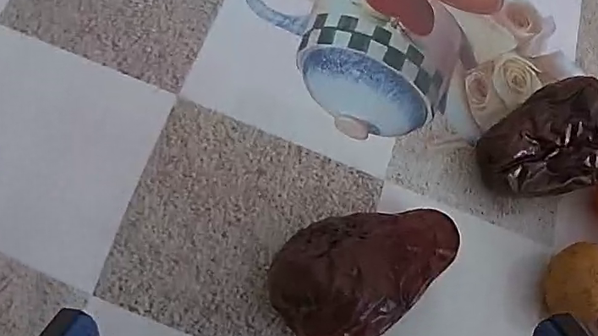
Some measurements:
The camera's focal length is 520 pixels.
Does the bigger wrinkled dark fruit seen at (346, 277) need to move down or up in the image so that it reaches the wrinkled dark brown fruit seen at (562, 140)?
Up.

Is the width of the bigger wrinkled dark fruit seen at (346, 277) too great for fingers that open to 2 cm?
Yes.

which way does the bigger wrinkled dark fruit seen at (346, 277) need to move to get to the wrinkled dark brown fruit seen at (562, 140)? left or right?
Right.

